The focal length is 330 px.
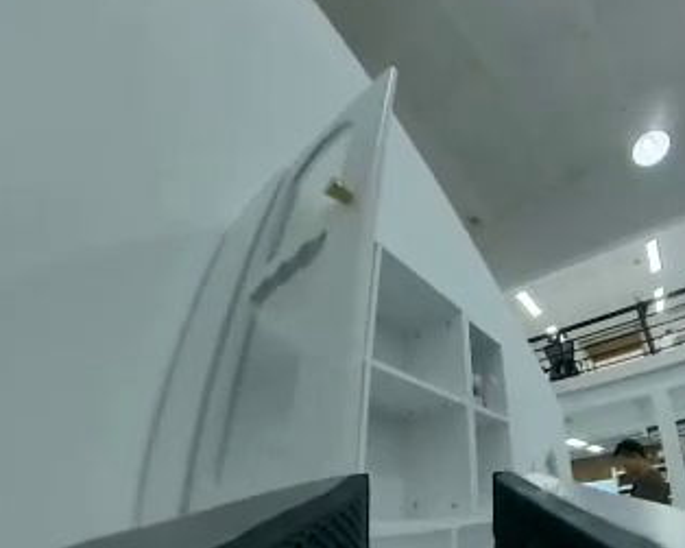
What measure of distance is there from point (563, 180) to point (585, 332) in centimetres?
287.8

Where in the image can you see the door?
[258,376]

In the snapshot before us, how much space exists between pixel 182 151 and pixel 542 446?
2.517 metres

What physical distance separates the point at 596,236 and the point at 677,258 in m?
1.952

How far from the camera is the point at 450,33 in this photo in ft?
13.782

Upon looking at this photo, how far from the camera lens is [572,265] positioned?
5.648m

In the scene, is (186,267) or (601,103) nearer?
(186,267)

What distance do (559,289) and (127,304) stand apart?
7.324m

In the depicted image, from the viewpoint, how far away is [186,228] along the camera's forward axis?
80.7cm

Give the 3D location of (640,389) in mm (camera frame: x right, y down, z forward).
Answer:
(4094, 1570, 3188)

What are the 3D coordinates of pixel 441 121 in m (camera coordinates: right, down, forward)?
(1.567, -2.653, 5.267)

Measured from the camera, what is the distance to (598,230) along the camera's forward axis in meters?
5.184

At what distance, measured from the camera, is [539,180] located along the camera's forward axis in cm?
525.3

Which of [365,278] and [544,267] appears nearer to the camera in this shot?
[365,278]

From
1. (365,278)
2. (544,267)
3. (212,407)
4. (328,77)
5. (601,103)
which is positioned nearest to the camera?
(365,278)

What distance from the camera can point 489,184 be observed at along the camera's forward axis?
5725 millimetres

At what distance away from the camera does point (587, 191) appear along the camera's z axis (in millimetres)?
4939

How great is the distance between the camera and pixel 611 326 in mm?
4359
